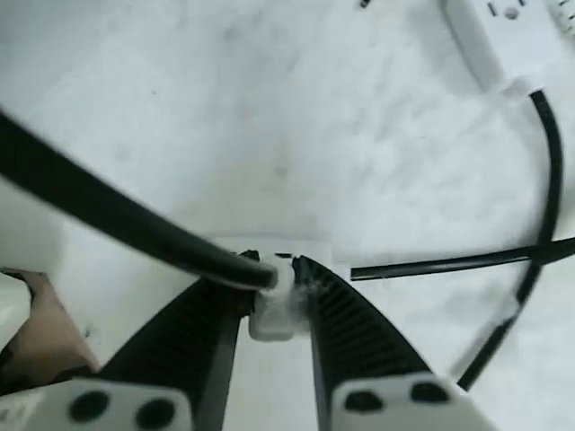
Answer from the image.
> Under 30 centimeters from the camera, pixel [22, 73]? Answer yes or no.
Yes.
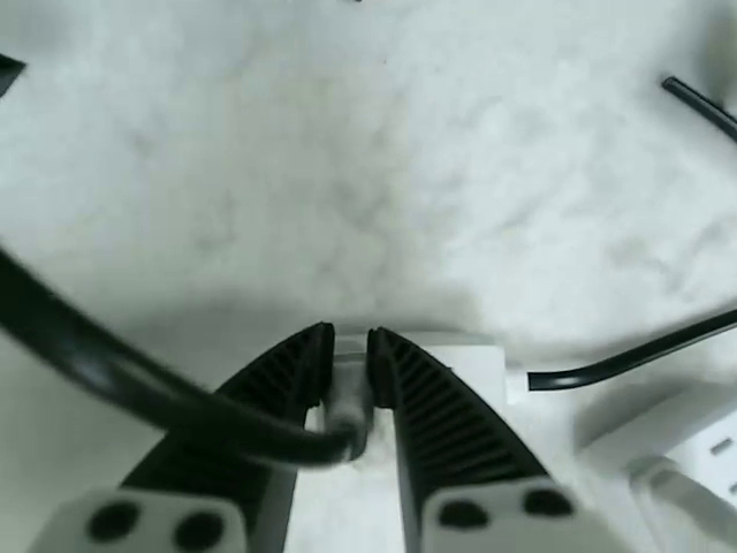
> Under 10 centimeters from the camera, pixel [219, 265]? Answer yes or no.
No.
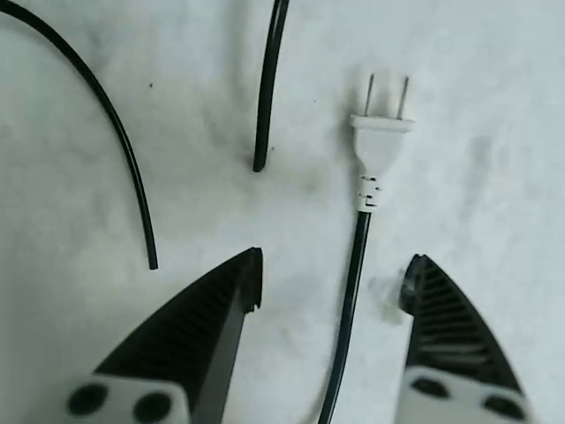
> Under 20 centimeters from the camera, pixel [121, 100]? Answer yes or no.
Yes.
